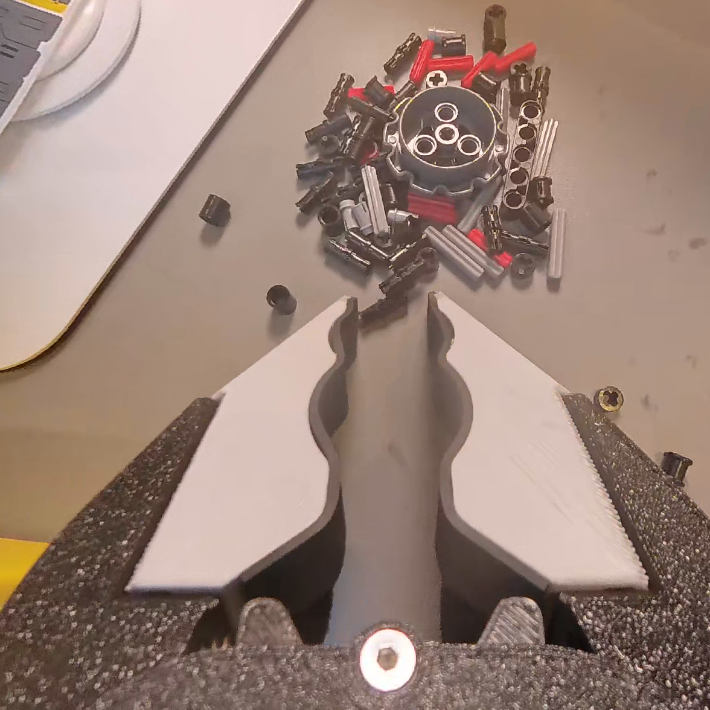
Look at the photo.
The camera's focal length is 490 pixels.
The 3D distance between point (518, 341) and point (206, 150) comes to 4.9 inches.
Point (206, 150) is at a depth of 6.9 inches.
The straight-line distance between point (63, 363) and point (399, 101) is 5.5 inches.
